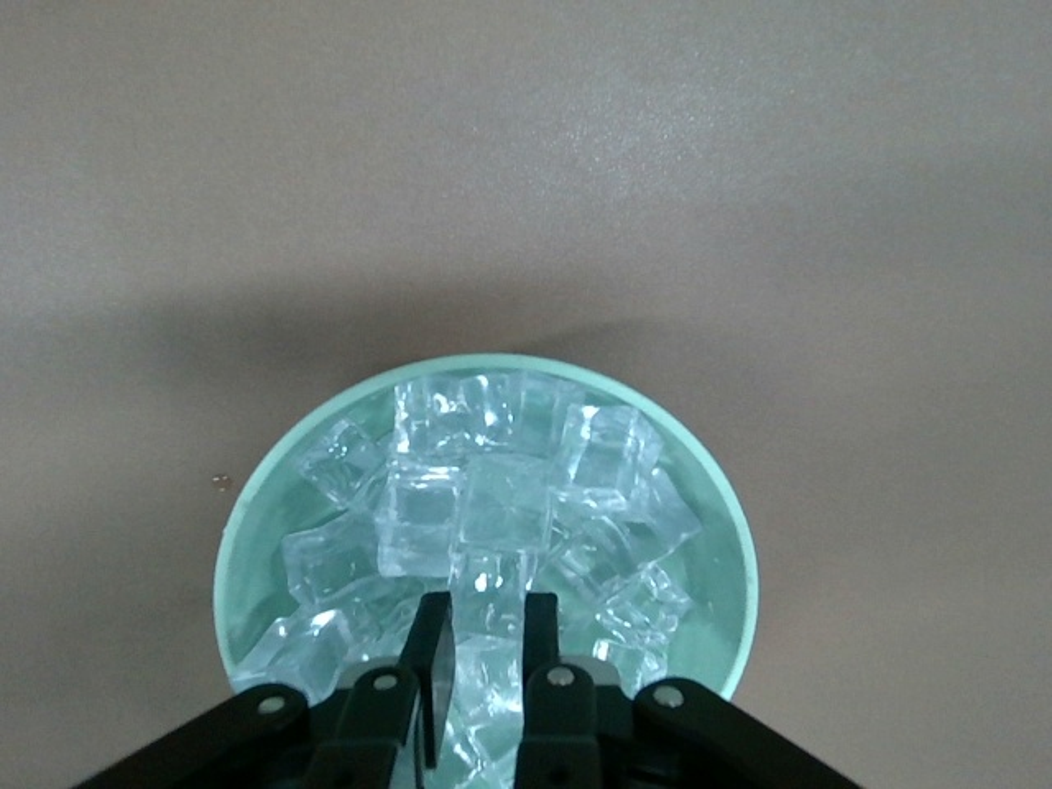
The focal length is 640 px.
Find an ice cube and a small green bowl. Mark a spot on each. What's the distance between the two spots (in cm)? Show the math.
Ice cube: at (609, 452), depth: about 17.1 cm
Small green bowl: at (280, 502), depth: about 16.1 cm
Offset across the image: about 8.5 cm
Depth offset = 17.1 - 16.1 = 1.0 cm
Distance = sqrt(offset across the image^2 + depth offset^2) = sqrt(8.5^2 + 1.0^2) = 8.6 cm
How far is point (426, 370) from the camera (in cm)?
15.7
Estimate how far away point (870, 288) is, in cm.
19.5
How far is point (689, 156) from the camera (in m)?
0.183
